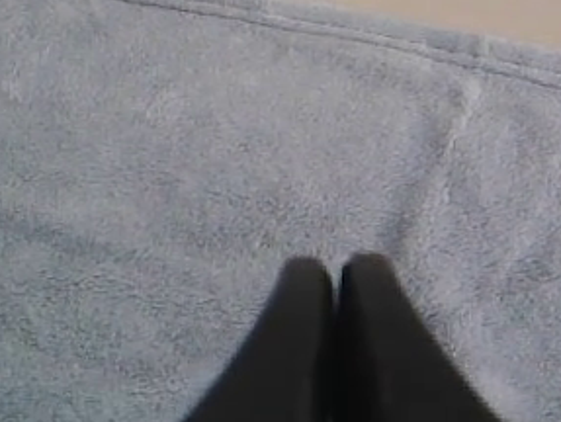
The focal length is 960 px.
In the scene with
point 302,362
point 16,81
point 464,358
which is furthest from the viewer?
point 16,81

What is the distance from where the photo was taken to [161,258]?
1.315ft

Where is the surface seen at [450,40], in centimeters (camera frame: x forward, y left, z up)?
(45.8, -8.3, 8.2)

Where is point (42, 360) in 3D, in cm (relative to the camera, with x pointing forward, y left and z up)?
(37.9, 8.8, -5.4)

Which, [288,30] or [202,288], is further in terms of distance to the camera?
[288,30]

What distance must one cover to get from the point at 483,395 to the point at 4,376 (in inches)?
6.89

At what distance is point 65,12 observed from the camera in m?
0.49

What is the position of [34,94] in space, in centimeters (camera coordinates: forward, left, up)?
(45.8, 11.5, 5.5)

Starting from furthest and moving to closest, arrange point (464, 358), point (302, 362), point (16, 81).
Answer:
1. point (16, 81)
2. point (464, 358)
3. point (302, 362)

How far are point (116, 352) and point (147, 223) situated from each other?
5.8 cm

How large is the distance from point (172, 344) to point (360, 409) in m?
0.29

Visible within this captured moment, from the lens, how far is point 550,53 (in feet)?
1.47

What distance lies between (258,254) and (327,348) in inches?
11.88

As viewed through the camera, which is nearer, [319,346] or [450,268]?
[319,346]

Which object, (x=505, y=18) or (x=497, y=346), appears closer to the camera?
(x=497, y=346)

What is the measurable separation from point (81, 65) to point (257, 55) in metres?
0.08

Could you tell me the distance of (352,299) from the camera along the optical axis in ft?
0.35

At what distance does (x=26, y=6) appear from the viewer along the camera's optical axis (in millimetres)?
493

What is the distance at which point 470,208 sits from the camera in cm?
40.4

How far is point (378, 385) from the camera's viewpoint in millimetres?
89

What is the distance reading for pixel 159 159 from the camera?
43.1cm

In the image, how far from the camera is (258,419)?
83 millimetres

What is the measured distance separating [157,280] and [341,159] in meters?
0.09
